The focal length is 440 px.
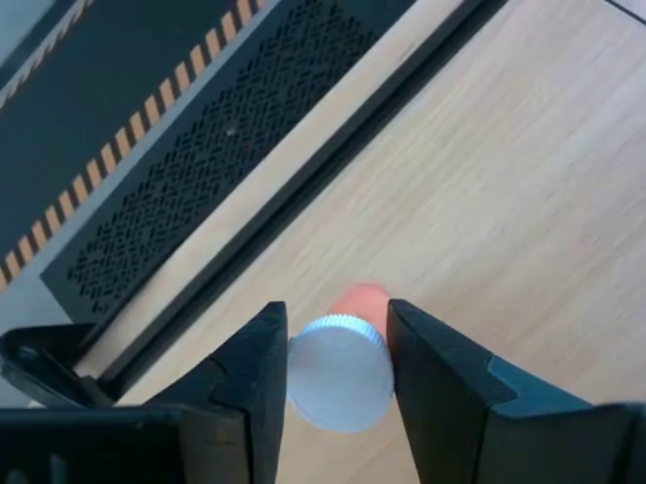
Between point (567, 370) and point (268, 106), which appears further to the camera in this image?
point (268, 106)

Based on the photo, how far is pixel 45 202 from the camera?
131.3 cm

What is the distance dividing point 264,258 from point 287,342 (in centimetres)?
8.3

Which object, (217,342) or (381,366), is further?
(217,342)

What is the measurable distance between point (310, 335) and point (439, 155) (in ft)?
0.310

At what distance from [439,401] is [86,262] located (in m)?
0.600

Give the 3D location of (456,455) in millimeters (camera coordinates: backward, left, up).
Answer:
(-68, -21, -33)

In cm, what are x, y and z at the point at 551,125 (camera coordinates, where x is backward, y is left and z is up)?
(-15.8, -8.0, 4.1)

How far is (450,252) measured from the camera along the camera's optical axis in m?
0.160

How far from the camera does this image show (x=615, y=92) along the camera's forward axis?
15.5cm

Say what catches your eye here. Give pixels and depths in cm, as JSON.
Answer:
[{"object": "pinkish-red bottle", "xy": [362, 299], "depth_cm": 15.8}]

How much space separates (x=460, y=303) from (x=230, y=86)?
0.491 meters

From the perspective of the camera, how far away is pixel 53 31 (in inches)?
55.51

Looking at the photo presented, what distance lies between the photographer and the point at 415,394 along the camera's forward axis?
0.085m

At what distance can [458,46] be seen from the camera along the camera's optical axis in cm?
17.5

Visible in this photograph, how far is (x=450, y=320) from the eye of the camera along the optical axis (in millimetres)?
157

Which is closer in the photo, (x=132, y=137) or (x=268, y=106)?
(x=268, y=106)

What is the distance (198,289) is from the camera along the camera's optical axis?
8.14 inches
